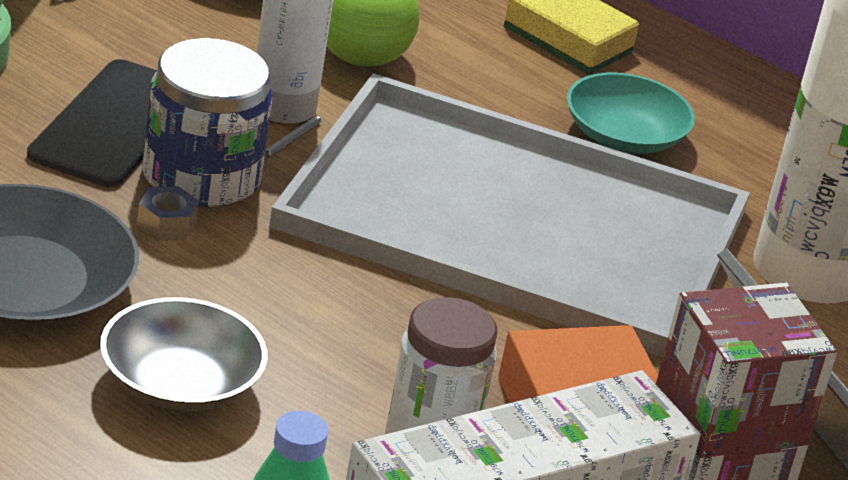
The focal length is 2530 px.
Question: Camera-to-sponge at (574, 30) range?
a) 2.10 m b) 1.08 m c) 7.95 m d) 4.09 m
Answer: a

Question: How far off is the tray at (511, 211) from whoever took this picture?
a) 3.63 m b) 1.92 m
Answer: b

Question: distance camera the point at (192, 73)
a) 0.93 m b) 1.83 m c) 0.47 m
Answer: b

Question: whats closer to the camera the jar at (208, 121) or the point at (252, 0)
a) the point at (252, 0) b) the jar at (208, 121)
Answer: b

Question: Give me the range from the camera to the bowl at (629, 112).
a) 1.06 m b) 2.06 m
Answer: b

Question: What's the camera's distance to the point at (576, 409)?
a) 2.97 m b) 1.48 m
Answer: b

